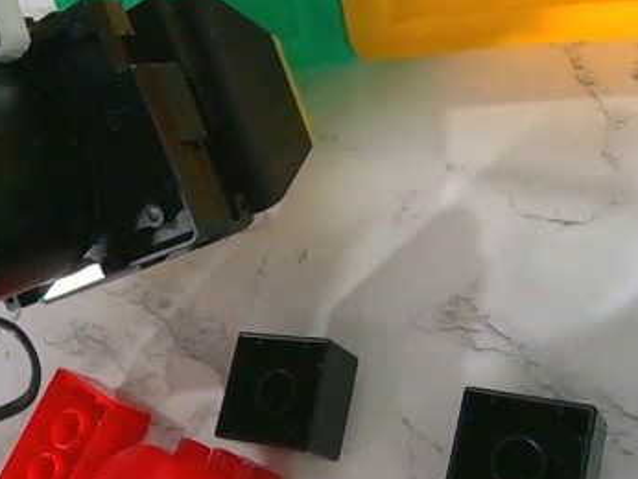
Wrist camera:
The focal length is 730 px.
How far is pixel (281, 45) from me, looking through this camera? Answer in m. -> 0.243
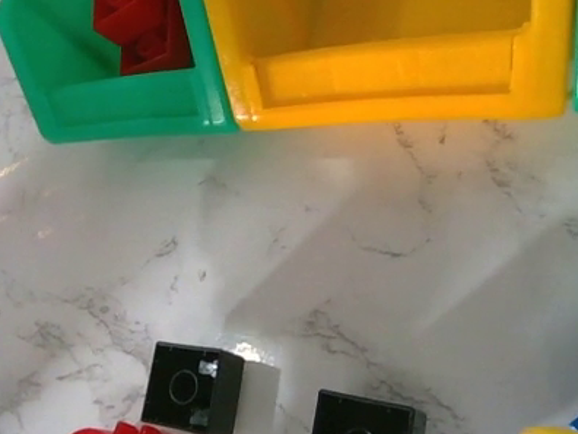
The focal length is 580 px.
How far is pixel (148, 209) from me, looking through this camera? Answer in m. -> 0.285
